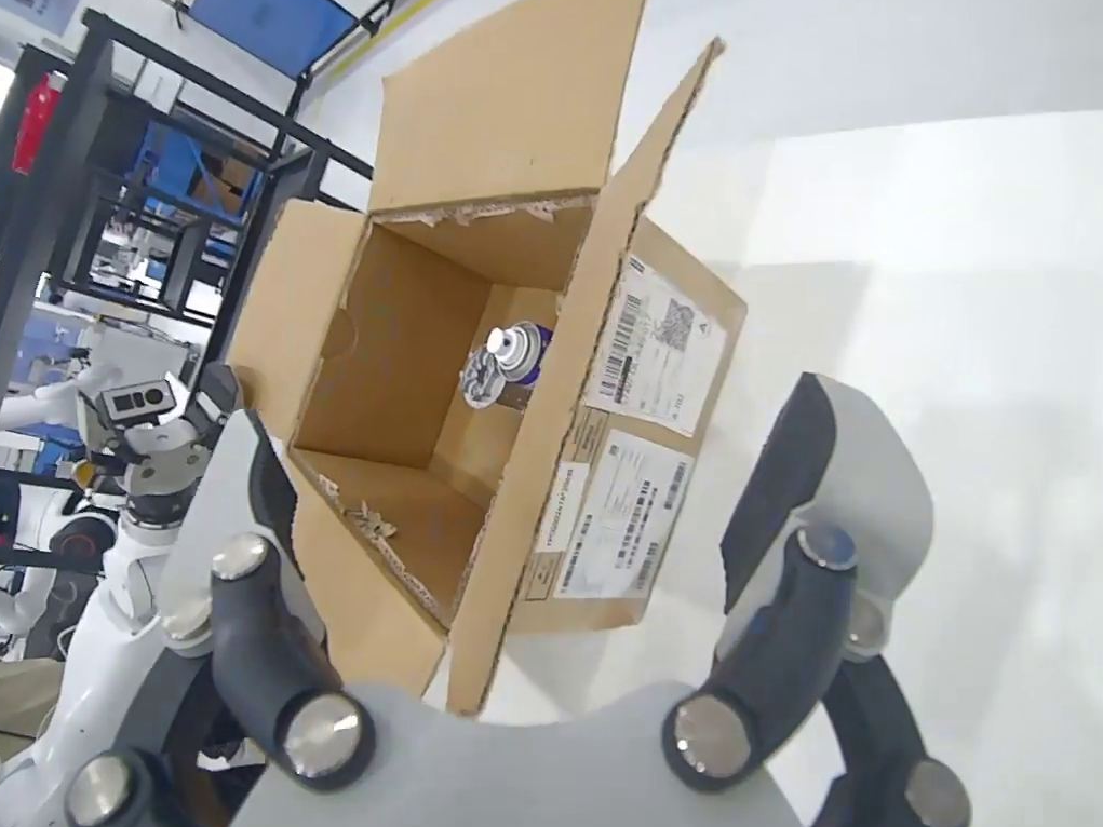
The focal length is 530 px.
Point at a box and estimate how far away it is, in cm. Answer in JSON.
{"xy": [445, 522], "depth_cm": 42.7}
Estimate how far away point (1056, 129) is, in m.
0.248
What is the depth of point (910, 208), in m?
0.293
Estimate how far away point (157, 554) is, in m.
0.497
